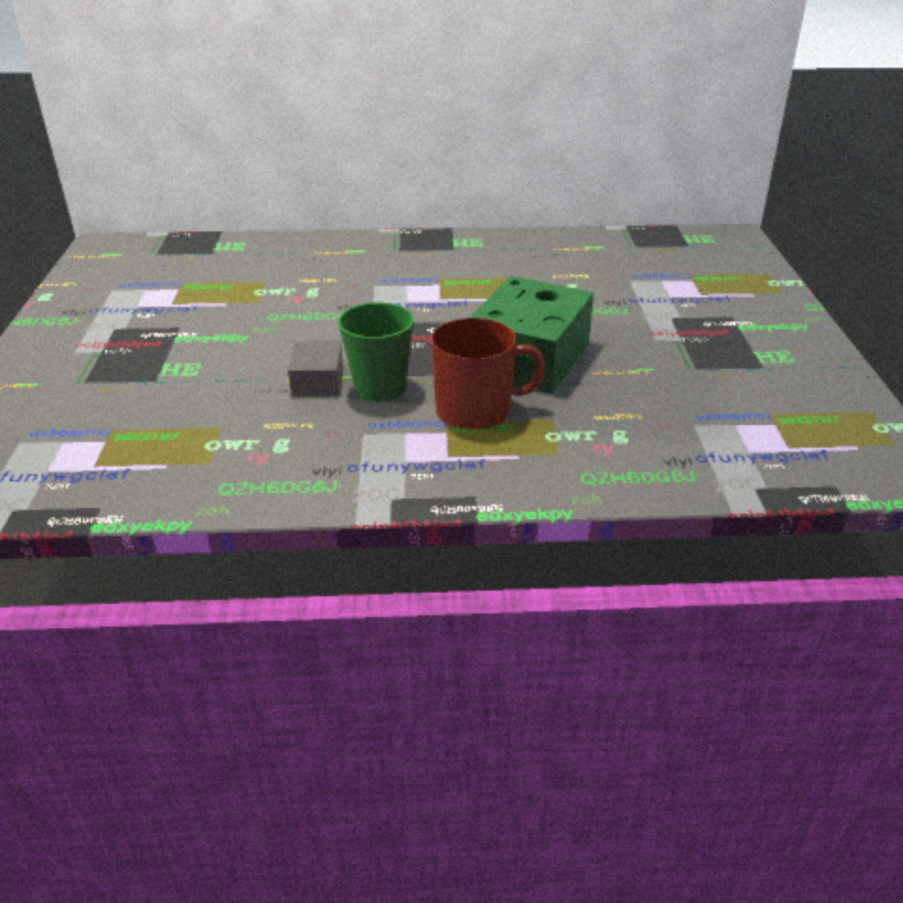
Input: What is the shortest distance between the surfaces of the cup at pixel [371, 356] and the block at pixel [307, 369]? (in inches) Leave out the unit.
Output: 0.5
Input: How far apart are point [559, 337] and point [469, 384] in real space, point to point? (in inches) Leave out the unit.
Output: 5.5
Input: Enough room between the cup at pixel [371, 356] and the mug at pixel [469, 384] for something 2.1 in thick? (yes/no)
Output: No.
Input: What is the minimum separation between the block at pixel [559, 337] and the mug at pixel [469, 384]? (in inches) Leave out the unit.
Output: 0.9
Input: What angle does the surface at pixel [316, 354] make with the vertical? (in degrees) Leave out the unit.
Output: 90
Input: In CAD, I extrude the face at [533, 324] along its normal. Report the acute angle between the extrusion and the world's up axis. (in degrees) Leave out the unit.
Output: 0
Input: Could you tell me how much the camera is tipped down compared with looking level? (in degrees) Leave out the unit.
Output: 36
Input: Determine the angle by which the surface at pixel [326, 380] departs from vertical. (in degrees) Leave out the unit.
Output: 1
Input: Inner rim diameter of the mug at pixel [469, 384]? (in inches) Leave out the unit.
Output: 3.6
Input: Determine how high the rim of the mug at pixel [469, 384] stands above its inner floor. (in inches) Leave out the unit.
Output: 3.4
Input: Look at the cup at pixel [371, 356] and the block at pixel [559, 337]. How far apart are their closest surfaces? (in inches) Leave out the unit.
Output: 2.7
